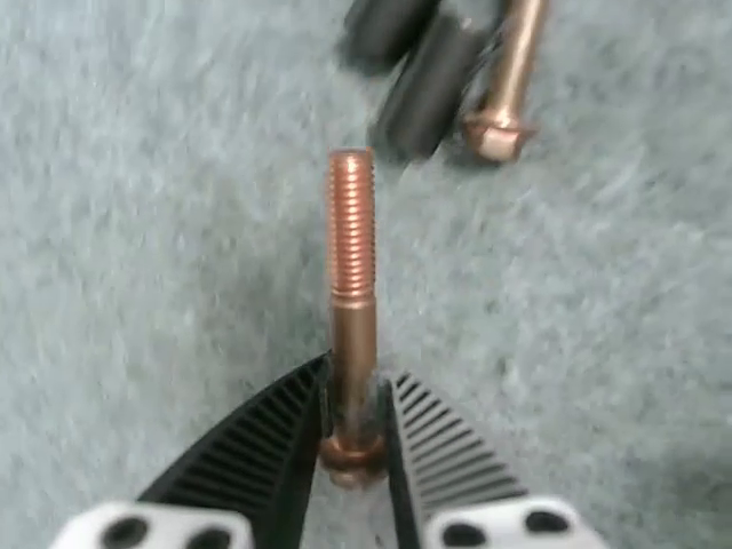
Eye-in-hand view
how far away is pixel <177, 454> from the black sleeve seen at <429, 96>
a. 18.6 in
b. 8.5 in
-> b.
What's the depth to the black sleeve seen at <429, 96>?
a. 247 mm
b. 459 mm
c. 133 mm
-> c.
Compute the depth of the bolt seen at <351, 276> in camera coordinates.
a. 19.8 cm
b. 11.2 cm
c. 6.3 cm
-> b.
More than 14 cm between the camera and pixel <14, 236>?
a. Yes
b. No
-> a.
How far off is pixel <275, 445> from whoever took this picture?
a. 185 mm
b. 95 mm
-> b.
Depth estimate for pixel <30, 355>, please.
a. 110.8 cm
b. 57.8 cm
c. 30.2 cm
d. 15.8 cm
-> c.
